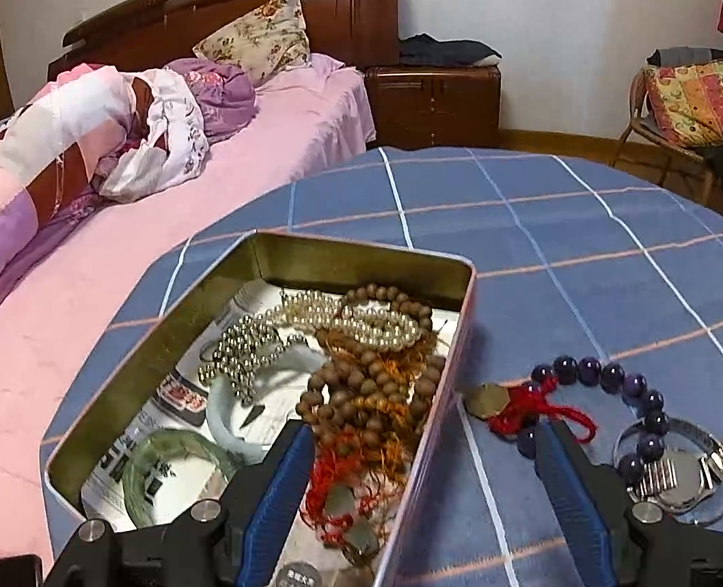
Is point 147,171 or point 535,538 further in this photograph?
point 147,171

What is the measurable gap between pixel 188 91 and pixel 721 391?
1.20m

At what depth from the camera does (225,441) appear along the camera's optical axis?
178 millimetres

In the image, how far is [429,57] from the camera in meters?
1.51

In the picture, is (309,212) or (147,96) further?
(147,96)

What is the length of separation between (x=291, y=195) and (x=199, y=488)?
0.27 meters

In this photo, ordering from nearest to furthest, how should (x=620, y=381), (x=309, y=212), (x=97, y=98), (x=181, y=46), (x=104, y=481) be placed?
(x=104, y=481) < (x=620, y=381) < (x=309, y=212) < (x=97, y=98) < (x=181, y=46)

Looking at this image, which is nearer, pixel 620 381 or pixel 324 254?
pixel 620 381

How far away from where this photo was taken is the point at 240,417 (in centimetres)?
20.5

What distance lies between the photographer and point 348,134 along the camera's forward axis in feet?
4.13

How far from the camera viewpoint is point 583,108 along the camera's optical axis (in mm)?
1740

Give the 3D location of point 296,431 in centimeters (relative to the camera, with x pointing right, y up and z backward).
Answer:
(-1.7, -3.5, -10.4)

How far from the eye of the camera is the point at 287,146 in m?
0.94

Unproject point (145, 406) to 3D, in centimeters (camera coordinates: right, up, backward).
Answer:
(-11.7, -5.7, -19.7)

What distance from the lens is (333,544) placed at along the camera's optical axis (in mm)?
148

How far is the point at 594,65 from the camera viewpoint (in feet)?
5.19

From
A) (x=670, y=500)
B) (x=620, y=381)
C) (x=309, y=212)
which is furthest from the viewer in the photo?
(x=309, y=212)

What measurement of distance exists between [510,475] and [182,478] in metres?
0.15

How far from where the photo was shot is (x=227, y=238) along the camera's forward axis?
0.33 m

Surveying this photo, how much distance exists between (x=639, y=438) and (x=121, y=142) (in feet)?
3.52

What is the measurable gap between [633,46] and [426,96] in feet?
3.66

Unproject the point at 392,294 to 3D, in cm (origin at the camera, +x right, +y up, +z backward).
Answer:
(1.8, -0.1, -24.6)

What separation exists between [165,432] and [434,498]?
12.9 cm
